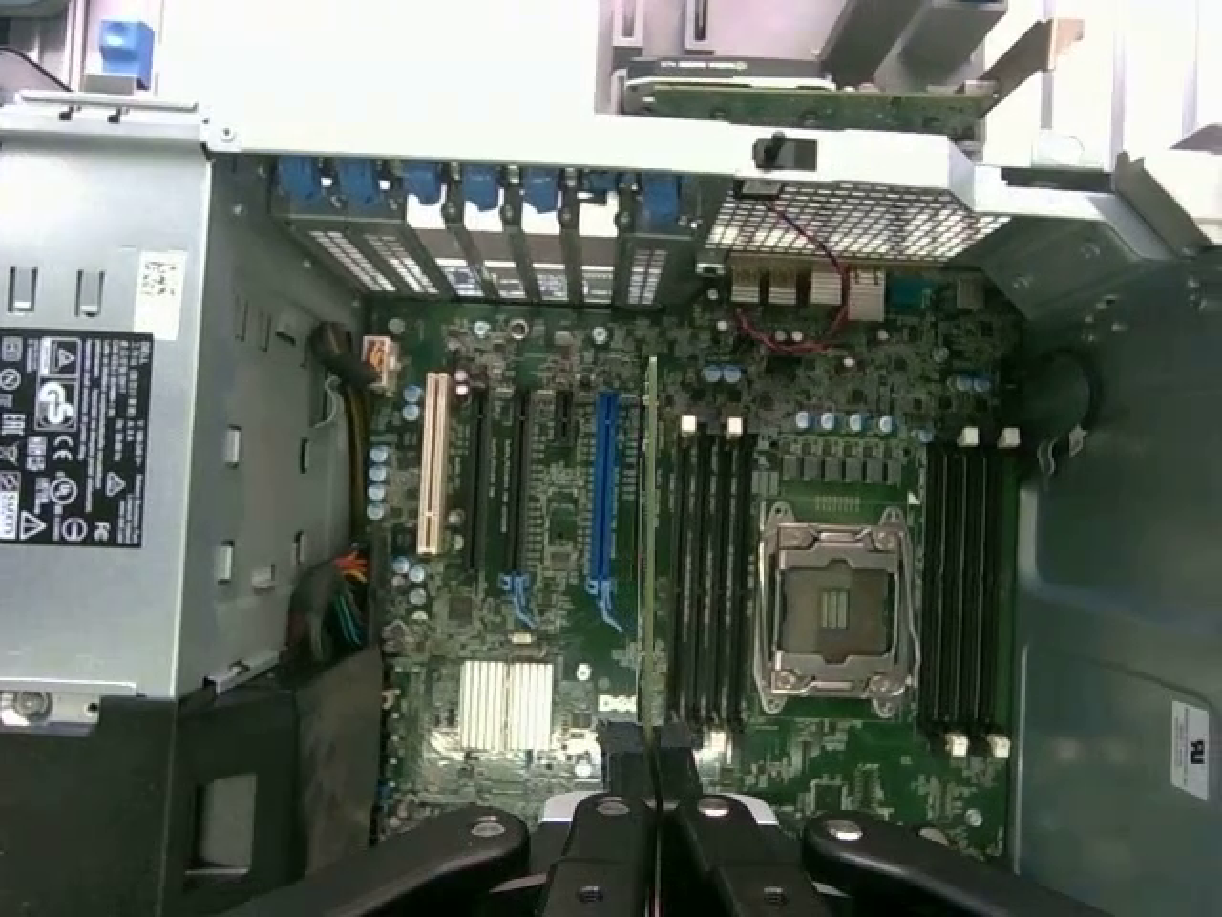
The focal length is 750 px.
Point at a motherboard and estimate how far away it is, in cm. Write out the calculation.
Position in the image: (718, 514)
Opposite edges: (372, 551), (1011, 565)
Size in pixels = sqrt((1011 - 372)**2 + (565 - 551)**2) = 639 px
Physical size ~ 31.2 cm
Distance from the camera = focal length * physical size / size in pixels = 750 * 31.2 / 639 = 36.6 cm
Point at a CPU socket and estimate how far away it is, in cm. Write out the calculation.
Position in the image: (833, 635)
Opposite edges: (832, 697), (840, 523)
Size in pixels = sqrt((840 - 832)**2 + (697 - 523)**2) = 174 px
Physical size ~ 8.4 cm
Distance from the camera = focal length * physical size / size in pixels = 750 * 8.4 / 174 = 36.2 cm
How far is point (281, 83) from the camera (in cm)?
39.3
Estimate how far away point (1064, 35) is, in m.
0.274
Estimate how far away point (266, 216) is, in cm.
26.1
